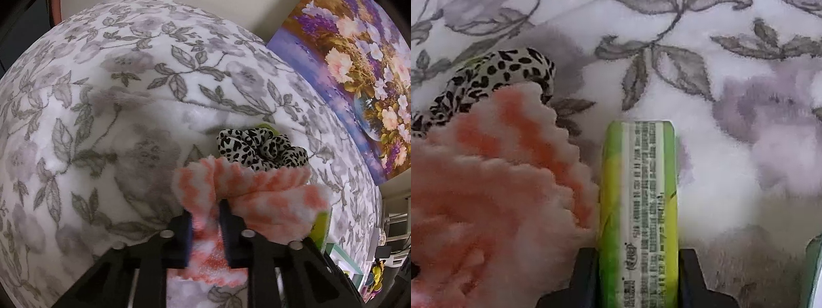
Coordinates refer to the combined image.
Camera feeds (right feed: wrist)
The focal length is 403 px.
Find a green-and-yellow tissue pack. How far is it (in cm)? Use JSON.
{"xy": [639, 217], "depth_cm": 10.9}
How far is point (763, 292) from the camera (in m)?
0.14
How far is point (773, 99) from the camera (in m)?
0.17
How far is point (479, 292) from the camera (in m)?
0.12
